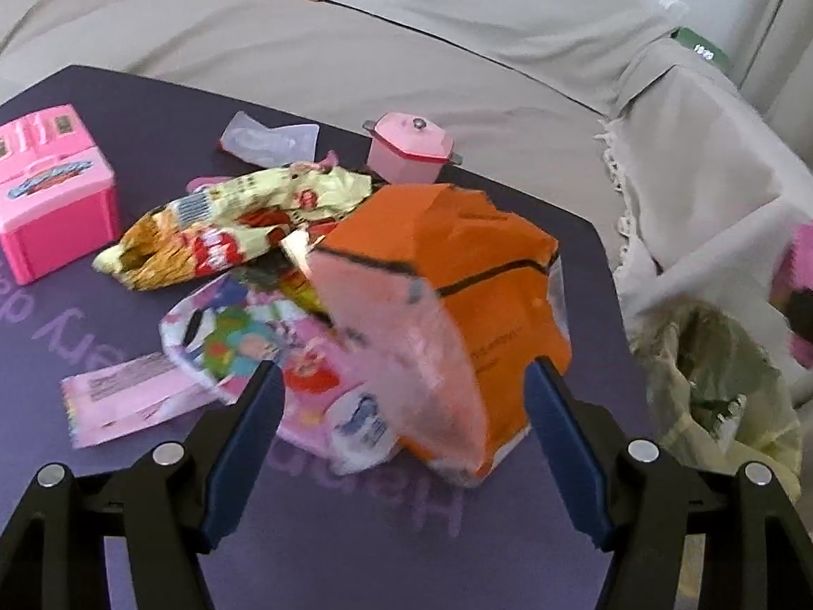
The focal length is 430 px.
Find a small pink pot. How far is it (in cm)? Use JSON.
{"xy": [410, 151], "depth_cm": 31.9}
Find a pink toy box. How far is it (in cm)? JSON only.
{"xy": [47, 191], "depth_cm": 16.1}
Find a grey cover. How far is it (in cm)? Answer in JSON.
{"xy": [334, 43], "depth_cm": 60.2}
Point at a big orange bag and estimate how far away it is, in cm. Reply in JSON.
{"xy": [477, 270], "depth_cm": 19.0}
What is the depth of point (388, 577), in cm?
13.7
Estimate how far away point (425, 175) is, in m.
0.335
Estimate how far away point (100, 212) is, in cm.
19.1
